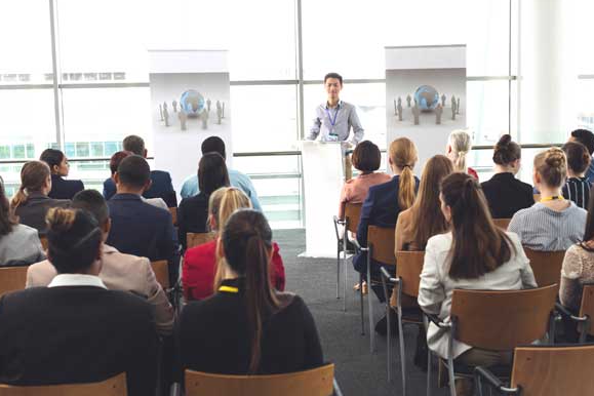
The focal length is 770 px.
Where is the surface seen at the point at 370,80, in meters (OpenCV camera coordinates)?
(0.98, -1.55, 10.25)

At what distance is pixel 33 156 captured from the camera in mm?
10176

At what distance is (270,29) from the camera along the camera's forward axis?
10192 mm

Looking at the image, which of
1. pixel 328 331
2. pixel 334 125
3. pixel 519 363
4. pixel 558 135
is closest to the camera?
pixel 519 363

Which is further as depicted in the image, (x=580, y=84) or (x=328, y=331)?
(x=580, y=84)

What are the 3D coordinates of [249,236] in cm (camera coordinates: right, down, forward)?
(-16, 13, 260)

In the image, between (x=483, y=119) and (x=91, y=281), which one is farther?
(x=483, y=119)

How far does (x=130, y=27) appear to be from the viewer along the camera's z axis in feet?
32.7

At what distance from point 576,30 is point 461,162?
482cm

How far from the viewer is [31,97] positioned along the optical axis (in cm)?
1008

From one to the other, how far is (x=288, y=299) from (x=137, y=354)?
55 cm

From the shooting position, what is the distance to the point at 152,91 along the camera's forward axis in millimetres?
8452

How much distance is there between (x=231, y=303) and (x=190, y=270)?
1.04 metres

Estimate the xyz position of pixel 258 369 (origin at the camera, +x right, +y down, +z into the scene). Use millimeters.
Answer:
(-131, 576, 2595)

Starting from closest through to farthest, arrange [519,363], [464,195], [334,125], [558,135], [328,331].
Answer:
[519,363], [464,195], [328,331], [334,125], [558,135]

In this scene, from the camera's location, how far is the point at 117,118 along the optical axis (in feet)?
33.7

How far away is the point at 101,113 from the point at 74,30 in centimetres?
111

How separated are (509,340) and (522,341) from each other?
0.22 feet

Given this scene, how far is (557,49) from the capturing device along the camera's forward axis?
987 cm

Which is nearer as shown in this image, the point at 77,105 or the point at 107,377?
the point at 107,377

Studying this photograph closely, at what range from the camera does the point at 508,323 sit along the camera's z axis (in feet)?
10.7

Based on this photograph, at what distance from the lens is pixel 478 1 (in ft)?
34.3

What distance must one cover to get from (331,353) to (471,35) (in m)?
6.68
